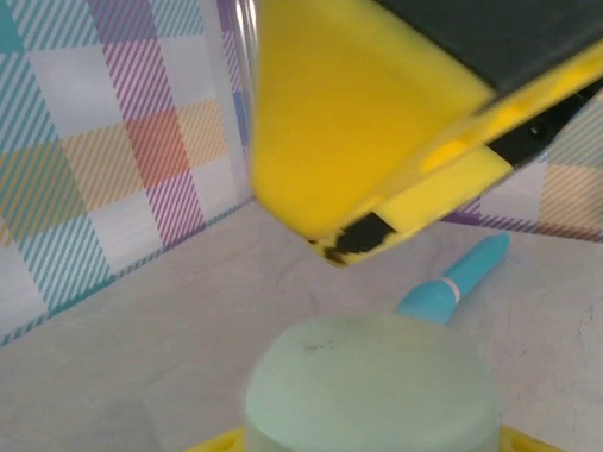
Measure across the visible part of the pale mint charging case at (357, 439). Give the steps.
Physical span ≈ 3.6 cm
Opposite edges: (245, 439), (497, 439)
Apparent span = 497 - 245 = 252 px
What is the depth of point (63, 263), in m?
0.541
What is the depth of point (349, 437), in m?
0.060
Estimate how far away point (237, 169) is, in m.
0.795
